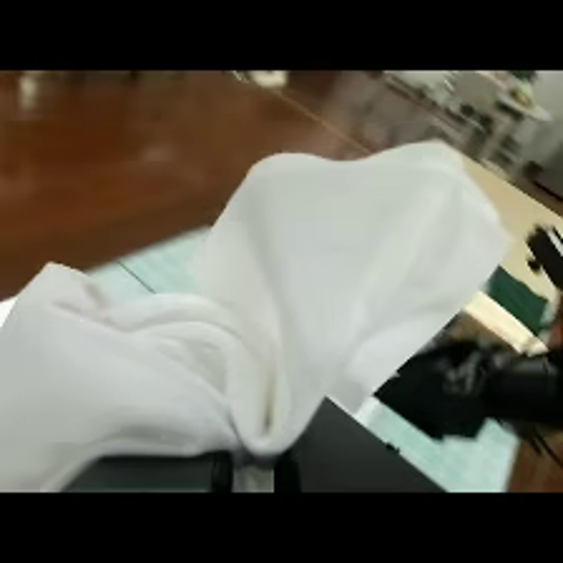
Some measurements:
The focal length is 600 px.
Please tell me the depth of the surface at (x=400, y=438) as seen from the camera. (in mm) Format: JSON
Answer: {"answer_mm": 1000}
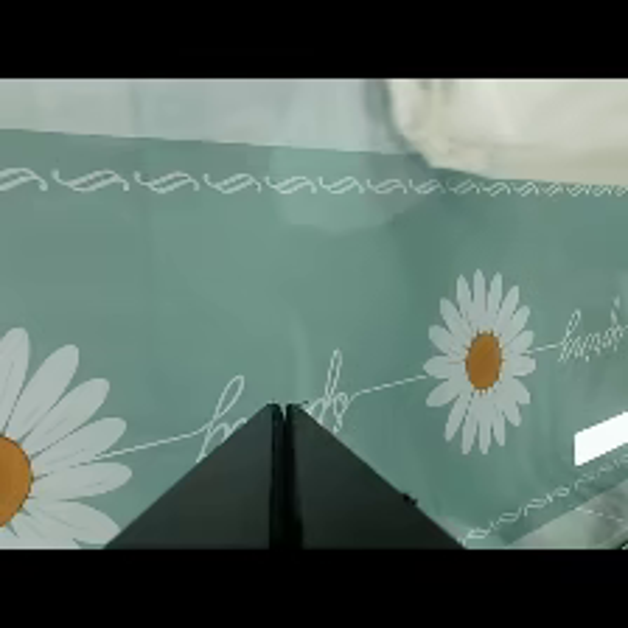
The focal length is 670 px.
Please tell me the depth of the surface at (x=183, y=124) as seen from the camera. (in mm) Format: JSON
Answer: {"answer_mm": 301}
